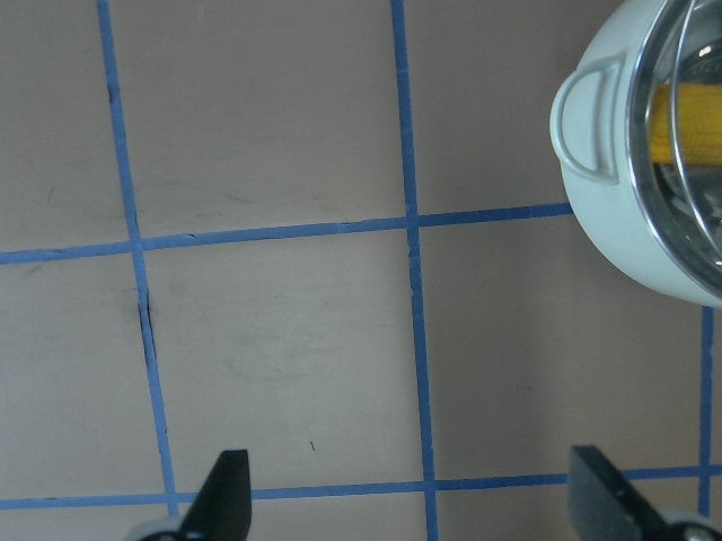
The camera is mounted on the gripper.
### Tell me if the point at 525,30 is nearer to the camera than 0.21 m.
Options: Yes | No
No

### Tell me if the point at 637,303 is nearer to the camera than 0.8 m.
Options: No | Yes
Yes

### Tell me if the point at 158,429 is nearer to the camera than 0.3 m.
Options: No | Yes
No

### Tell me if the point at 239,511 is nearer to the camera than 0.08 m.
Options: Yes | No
No

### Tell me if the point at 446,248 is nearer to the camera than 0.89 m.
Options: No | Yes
Yes

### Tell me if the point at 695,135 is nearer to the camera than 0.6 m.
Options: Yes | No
Yes

